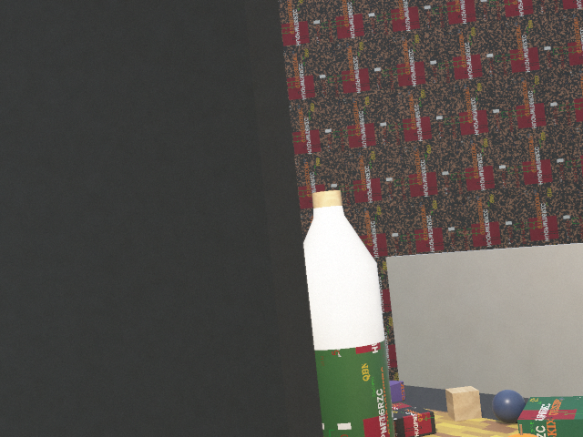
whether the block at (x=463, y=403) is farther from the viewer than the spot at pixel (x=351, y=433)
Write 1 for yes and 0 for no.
1
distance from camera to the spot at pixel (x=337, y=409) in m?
Approximately 0.793 metres.
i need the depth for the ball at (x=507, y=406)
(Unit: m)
Approximately 1.039 metres.
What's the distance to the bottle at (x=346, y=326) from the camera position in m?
Approximately 0.794 metres.
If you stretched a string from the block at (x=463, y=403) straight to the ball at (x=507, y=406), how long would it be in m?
Approximately 0.077 metres.
